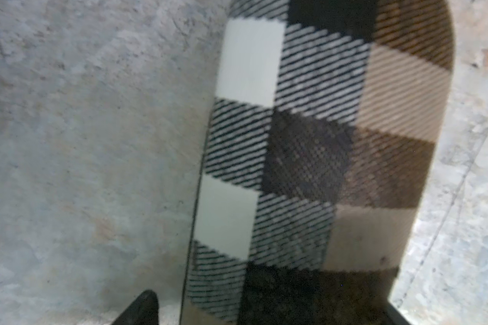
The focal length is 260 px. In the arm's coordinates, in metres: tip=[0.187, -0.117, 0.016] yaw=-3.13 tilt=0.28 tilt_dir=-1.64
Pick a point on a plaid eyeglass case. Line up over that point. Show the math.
Plaid eyeglass case: at (326, 125)
Where the gripper would land: (258, 280)
Gap right in the picture ≈ 0.014 m
Gap up in the picture ≈ 0.062 m
Picture right, in the arm's axes = (cos(yaw), sin(yaw)) = (cos(-3.13), sin(-3.13)) = (-1.000, -0.012)
Picture up, in the arm's axes = (-sin(yaw), cos(yaw)) = (0.012, -1.000)
Move = gap right · picture right + gap up · picture up = 0.014 · (-1.000, -0.012) + 0.062 · (0.012, -1.000) = (-0.013, -0.062) m
Target = tip + move = (0.187, -0.117) + (-0.013, -0.062) = (0.174, -0.179) m
Length of the move = √((-0.013)² + (-0.062)²) = 0.063 m
Lined up before the move (within 0.02 m)? 0.063 ≥ 0.02, so no
